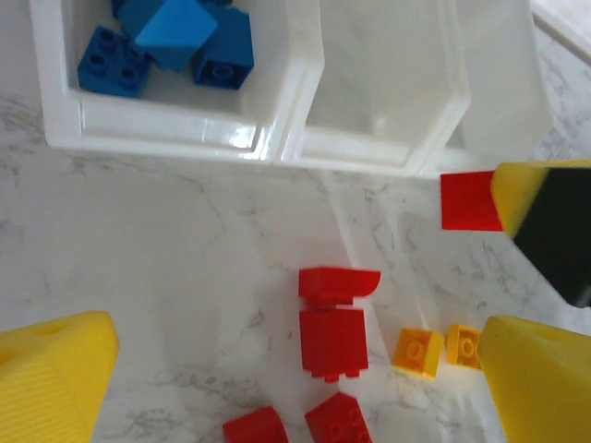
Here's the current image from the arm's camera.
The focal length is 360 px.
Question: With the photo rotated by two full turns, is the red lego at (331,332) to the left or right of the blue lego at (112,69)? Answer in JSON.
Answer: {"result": "right"}

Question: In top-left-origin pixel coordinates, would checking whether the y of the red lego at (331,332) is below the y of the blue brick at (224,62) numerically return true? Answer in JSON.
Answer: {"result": "no"}

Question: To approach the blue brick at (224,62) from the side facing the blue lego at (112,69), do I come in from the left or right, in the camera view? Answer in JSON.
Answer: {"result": "left"}

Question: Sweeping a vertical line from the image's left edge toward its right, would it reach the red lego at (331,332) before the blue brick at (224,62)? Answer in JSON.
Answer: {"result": "no"}

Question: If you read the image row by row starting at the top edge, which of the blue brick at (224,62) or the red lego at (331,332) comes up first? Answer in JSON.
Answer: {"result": "the blue brick"}

